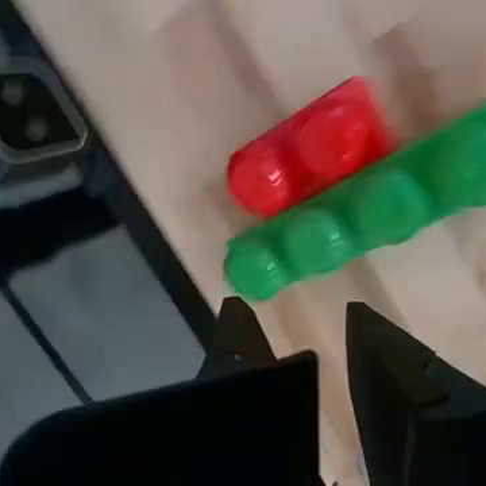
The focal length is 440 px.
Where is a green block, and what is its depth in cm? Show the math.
Location: (381, 203)
Edge pixels: (354, 174), (391, 245)
Size in pixels = sqrt((391 - 354)**2 + (245 - 174)**2) = 80 px
Real size ~ 2.9 cm
Depth = focal length * real size / size in pixels = 440 * 2.9 / 80 = 15.9 cm
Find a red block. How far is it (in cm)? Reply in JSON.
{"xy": [307, 142], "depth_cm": 15.3}
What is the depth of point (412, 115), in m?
0.173
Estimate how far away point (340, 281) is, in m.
0.209
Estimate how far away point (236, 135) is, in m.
0.200
